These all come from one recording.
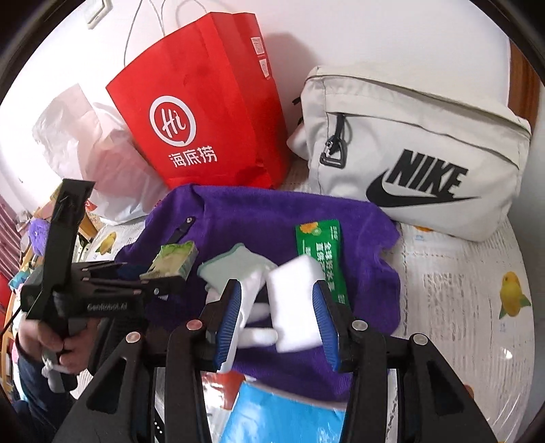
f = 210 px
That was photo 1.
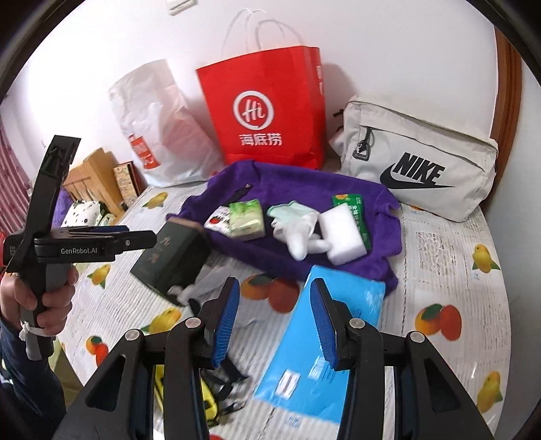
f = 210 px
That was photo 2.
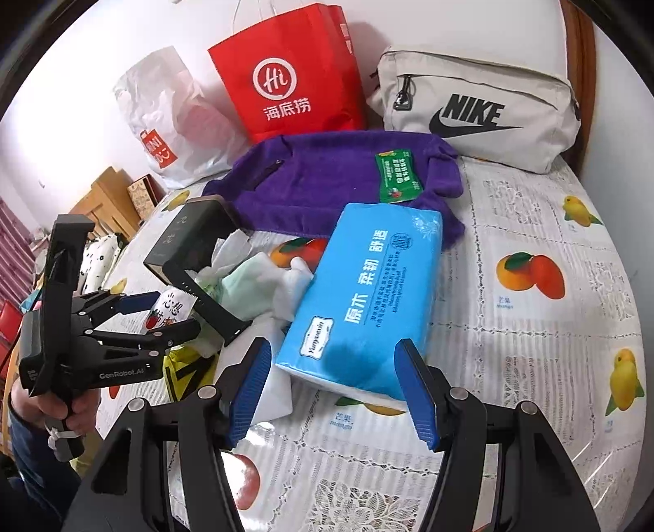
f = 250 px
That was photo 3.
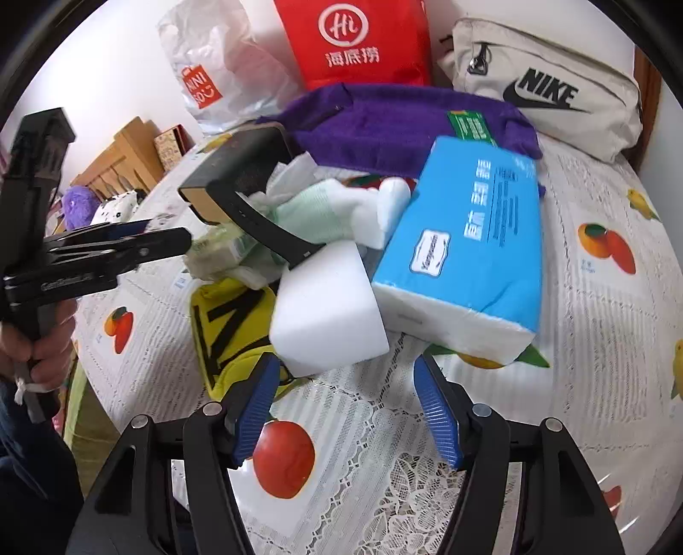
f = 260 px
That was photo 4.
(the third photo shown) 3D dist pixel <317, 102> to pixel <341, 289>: 35.6 centimeters
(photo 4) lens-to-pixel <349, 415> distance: 14.5 centimeters
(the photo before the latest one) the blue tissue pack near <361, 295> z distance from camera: 16.1 centimeters
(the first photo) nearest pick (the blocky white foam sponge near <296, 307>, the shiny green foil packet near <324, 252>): the blocky white foam sponge
